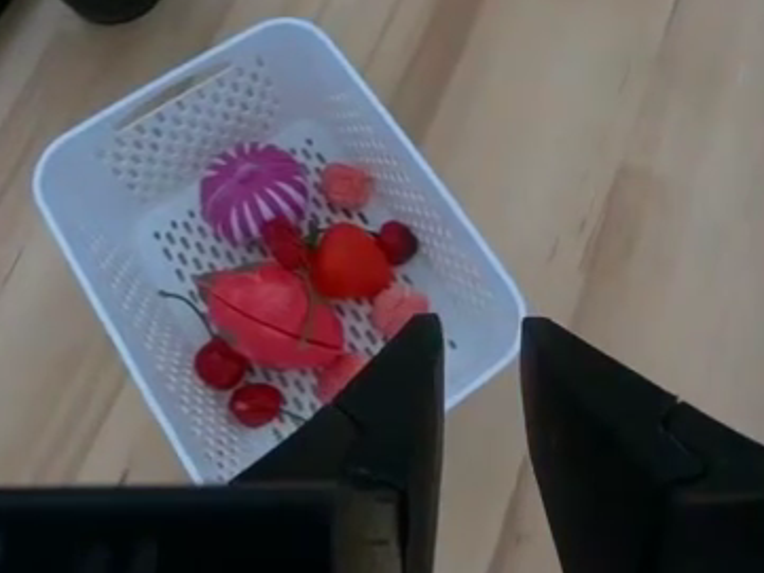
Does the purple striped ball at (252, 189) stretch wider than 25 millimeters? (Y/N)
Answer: Y.
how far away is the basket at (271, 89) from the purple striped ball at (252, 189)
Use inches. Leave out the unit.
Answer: 2.3
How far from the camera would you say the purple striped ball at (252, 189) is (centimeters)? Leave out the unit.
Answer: 33.4
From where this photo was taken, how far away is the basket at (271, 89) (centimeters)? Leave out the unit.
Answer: 35.7
